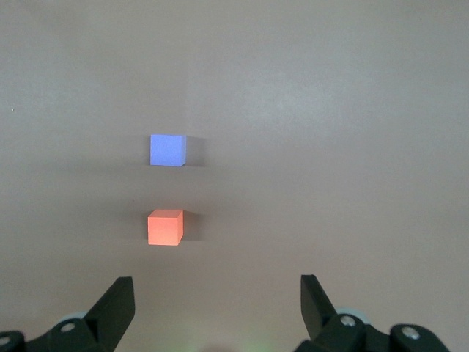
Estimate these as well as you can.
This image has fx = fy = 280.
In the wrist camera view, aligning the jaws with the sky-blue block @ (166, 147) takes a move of 12.2 centimeters left and 7.3 centimeters up.
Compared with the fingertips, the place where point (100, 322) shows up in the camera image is lower.
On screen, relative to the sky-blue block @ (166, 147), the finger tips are lower.
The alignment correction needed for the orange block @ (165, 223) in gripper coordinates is 13.1 centimeters left and 8.3 centimeters down.
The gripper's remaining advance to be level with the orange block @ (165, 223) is 41.1 centimeters.
